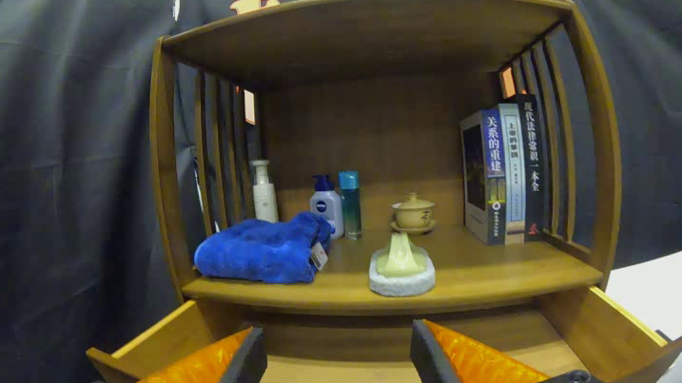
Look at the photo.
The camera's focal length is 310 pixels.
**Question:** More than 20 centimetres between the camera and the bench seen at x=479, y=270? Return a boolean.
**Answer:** True

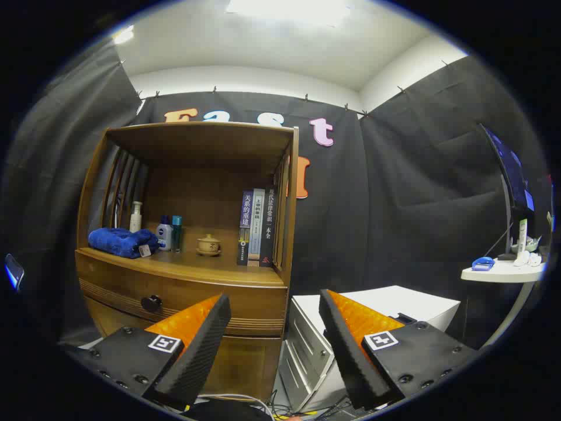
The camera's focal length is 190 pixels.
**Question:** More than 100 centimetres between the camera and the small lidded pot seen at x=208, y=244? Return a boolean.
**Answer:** False

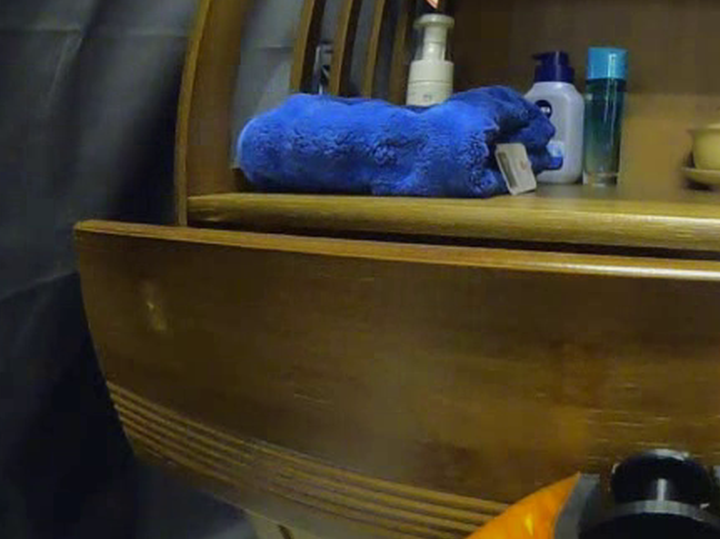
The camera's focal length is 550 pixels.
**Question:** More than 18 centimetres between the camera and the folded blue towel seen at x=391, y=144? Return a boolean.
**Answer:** True

